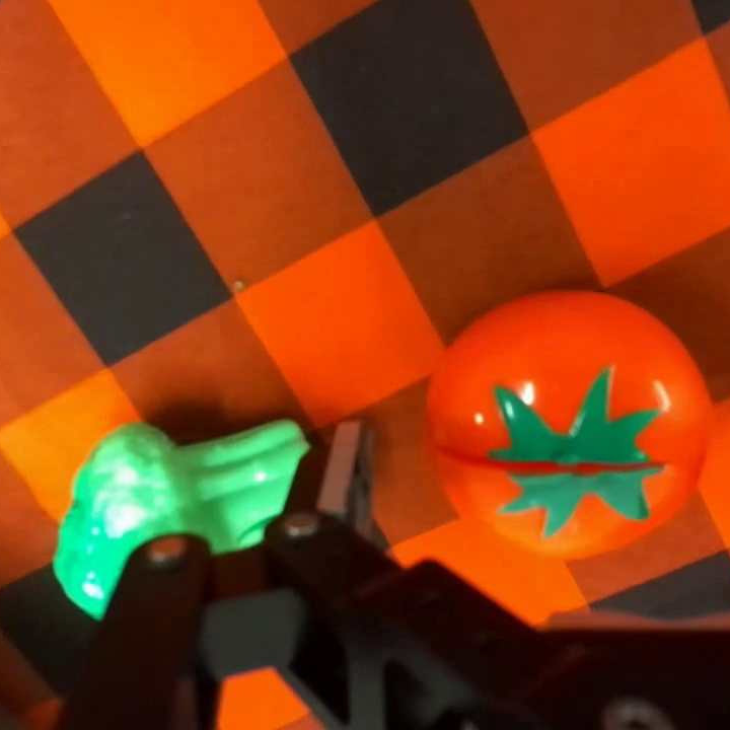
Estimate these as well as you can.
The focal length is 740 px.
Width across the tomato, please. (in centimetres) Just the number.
5.6

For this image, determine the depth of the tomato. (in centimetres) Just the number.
14.1

